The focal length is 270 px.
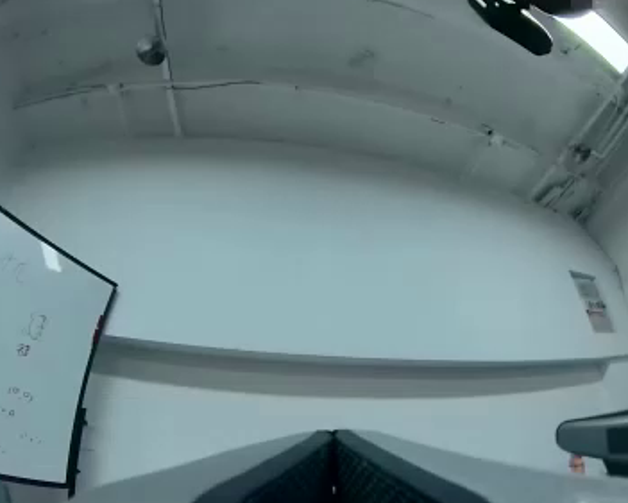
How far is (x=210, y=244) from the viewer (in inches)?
52.87

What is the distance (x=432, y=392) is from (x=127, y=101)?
2729 millimetres

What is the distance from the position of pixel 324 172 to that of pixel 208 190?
76.4 centimetres

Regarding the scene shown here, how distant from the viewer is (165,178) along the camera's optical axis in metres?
1.639

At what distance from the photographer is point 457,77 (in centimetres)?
164.7

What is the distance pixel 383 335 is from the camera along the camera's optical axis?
3.723ft

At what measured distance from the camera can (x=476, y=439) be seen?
0.992 metres

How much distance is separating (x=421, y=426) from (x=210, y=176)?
73.22 inches

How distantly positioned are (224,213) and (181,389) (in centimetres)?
93.6

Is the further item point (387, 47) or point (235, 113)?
point (235, 113)

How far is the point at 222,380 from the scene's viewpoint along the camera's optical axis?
1083mm

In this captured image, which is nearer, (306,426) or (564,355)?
(306,426)

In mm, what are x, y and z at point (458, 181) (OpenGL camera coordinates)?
(1170, 598, -2042)

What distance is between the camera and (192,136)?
1973 mm

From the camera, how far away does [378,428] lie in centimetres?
101.4

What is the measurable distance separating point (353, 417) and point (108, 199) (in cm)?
187.9

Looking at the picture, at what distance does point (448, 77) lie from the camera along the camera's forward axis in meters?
1.662

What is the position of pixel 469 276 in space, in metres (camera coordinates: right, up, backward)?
(0.901, -0.126, -1.422)

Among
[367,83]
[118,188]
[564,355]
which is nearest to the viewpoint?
[564,355]

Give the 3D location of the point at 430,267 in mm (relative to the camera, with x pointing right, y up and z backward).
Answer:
(644, -79, -1419)

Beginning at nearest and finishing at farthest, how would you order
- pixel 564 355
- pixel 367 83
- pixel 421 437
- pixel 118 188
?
pixel 421 437
pixel 564 355
pixel 118 188
pixel 367 83

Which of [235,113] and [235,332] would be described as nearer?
[235,332]

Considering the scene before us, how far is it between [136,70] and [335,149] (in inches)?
62.43
